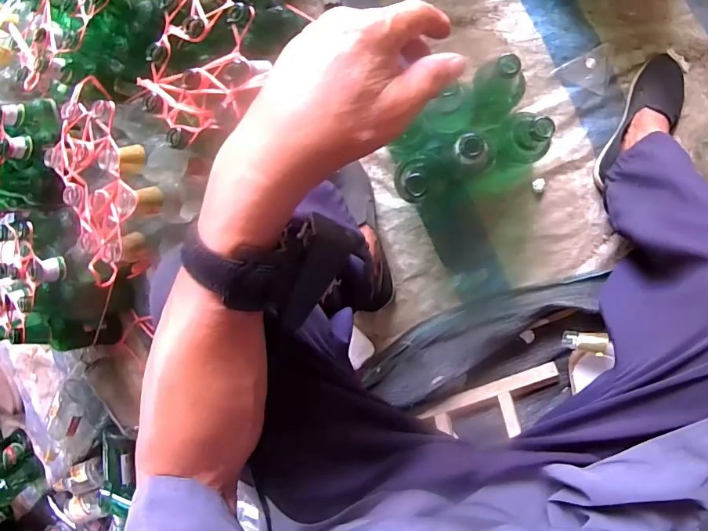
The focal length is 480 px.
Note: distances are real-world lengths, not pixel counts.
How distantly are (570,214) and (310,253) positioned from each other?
1.849 feet

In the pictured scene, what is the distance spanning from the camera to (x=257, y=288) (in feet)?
0.827

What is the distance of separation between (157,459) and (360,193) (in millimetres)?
515

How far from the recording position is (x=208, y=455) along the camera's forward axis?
0.280m

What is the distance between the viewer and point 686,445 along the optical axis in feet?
1.001

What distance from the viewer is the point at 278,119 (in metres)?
0.227

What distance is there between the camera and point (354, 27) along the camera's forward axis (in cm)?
22.1

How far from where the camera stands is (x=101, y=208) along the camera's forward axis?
588mm

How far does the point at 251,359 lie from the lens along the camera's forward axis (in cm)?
28.3

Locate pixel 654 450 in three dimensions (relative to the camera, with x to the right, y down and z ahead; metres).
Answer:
(0.237, 0.158, 0.319)

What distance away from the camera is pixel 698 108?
623 millimetres

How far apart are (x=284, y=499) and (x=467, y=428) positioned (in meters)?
0.488

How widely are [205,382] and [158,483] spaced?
0.279 feet

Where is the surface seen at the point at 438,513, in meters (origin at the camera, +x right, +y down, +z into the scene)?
(0.062, 0.216, 0.377)

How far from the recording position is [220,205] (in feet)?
0.811

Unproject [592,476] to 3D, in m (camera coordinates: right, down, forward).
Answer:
(0.194, 0.185, 0.348)
